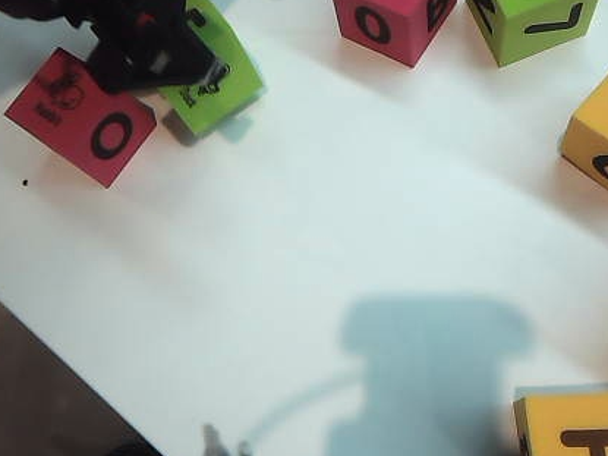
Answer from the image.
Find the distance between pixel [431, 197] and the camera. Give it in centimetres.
About 36.4cm.
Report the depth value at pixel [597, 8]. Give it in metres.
It's 0.377m away.
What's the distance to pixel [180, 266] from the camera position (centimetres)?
It's 38.1cm away.
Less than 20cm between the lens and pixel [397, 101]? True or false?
False
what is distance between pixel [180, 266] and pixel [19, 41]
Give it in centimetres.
It comes to 20.7cm.
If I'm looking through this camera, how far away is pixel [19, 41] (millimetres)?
Pixel [19, 41] sits about 452mm away.
